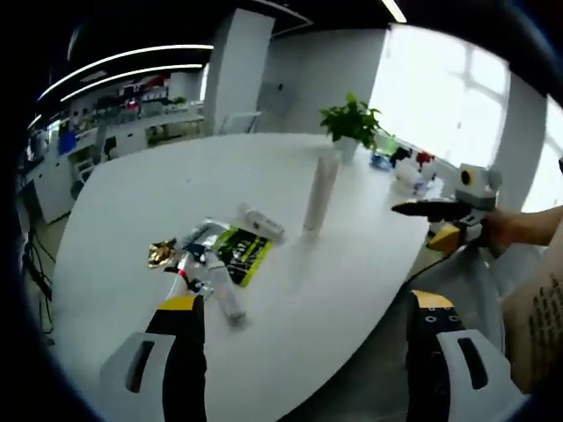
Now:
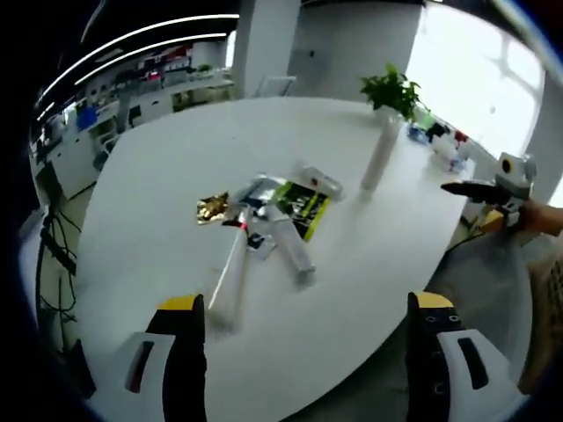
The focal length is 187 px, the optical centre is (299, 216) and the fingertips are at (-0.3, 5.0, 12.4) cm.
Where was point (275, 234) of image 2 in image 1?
[212, 280]
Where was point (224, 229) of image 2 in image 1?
[166, 274]
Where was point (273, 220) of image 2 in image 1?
[209, 267]
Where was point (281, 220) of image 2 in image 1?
[214, 267]
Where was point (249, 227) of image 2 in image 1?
[187, 273]
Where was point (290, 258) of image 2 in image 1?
[223, 303]
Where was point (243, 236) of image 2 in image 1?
[181, 282]
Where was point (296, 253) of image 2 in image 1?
[227, 299]
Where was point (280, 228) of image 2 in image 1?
[214, 275]
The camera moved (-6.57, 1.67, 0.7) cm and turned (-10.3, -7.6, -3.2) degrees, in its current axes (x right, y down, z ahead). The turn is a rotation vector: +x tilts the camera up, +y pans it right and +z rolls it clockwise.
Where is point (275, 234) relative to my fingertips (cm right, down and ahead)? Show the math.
In image 1: (212, 280)
Lens distortion: too large to triangulate
Estimated depth ~ 25.8 cm
Right of the camera = (x - centre x) * depth / focal length = (275 - 299) * 25.8 / 187 = -3.3 cm
Down from the camera = (y - centre y) * depth / focal length = (234 - 216) * 25.8 / 187 = 2.5 cm
From the fingertips = (right, down, depth) - fingertips = (-3.3, 2.5, 25.8) - (-0.3, 5.0, 12.4) = (-3.0, -2.5, 13.4) cm
Between the fingers? no
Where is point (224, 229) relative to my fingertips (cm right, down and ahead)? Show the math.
In image 1: (166, 274)
Lens distortion: too large to triangulate
Estimated depth ~ 23.2 cm
Right of the camera ~ -9.9 cm
Down from the camera ~ 1.7 cm
From the fingertips = (right, down, depth) - fingertips = (-9.9, 1.7, 23.2) - (-0.3, 5.0, 12.4) = (-9.6, -3.3, 10.8) cm
Between the fingers? no
